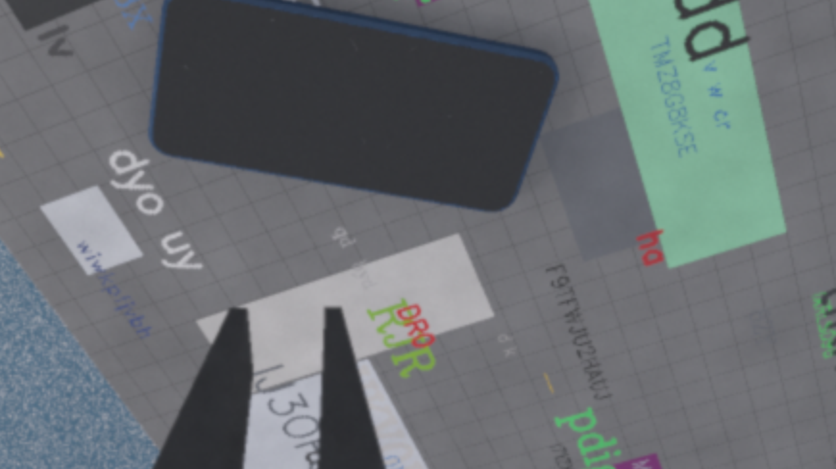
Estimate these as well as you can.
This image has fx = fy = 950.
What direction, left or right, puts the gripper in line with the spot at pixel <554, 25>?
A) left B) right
B
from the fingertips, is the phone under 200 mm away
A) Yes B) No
B
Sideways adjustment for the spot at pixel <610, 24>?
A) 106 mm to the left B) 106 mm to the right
B
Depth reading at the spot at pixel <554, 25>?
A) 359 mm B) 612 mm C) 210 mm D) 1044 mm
A
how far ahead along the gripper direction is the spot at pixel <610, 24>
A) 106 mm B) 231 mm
B
